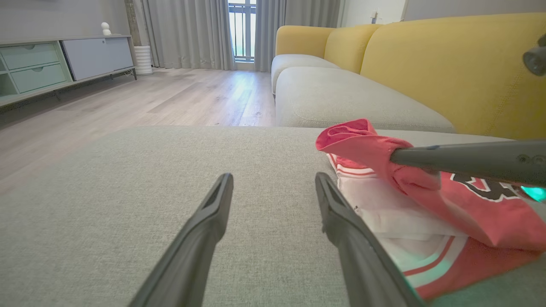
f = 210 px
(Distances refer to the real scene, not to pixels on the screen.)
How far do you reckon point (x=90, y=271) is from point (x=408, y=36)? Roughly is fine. My estimate is 137 cm.
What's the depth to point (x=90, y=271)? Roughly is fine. The camera is 17 cm from point (x=90, y=271).
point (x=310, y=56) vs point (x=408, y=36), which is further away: Point (x=310, y=56) sits farther back.
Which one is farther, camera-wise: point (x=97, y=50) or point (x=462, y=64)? Point (x=97, y=50) is the farther one.
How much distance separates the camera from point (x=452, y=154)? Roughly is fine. The camera is 12 cm from point (x=452, y=154).
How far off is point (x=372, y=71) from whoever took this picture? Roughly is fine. Close to 134 cm.
